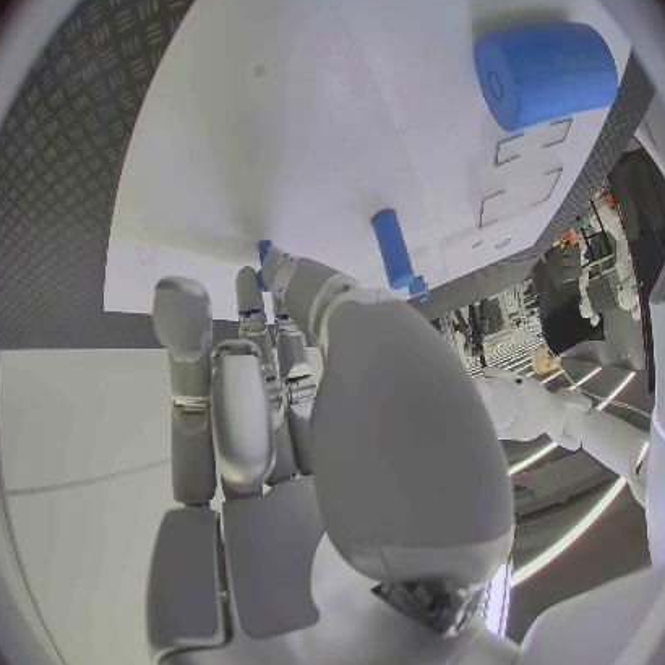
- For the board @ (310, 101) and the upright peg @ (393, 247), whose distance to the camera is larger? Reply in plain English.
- Farther: the upright peg
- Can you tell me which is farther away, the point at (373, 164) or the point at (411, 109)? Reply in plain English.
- The point at (373, 164) is farther.
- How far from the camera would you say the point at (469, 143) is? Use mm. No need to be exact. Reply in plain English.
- Roughly 89 millimetres from the viewpoint.
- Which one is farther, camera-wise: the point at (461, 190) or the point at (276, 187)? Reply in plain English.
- I'd go with the point at (461, 190).
